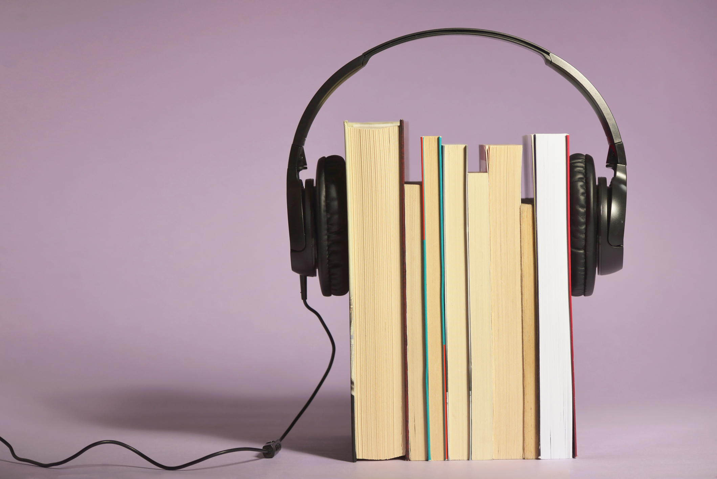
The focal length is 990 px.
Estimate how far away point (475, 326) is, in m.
0.613
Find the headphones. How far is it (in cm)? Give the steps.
Pixel: (329, 186)
Opposite edges: (286, 191), (624, 183)
Span in pixels = √((624 - 286)² + (191 - 183)²) = 338 px
Physical span ≈ 20.7 cm
Distance from the camera = focal length · physical span / span in pixels = 990 · 20.7 / 338 = 60.6 cm
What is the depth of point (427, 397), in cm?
61.1
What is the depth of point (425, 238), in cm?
61.1
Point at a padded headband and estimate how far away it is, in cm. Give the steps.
Pixel: (550, 59)
Opposite edges: (297, 128), (619, 131)
Span in pixels = √((619 - 297)² + (131 - 128)²) = 322 px
Physical span ≈ 19.5 cm
Distance from the camera = focal length · physical span / span in pixels = 990 · 19.5 / 322 = 60.0 cm
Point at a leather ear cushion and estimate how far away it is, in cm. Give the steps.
Pixel: (577, 223)
Opposite edges: (577, 153), (577, 295)
Span in pixels = 295 - 153 = 142 px
Physical span ≈ 8.7 cm
Distance from the camera = focal length · physical span / span in pixels = 990 · 8.7 / 142 = 60.7 cm
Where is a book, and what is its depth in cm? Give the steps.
Pixel: (375, 287)
Opposite edges: (372, 124), (378, 457)
Span in pixels = √((378 - 372)² + (457 - 124)²) = 333 px
Physical span ≈ 20.5 cm
Distance from the camera = focal length · physical span / span in pixels = 990 · 20.5 / 333 = 60.9 cm
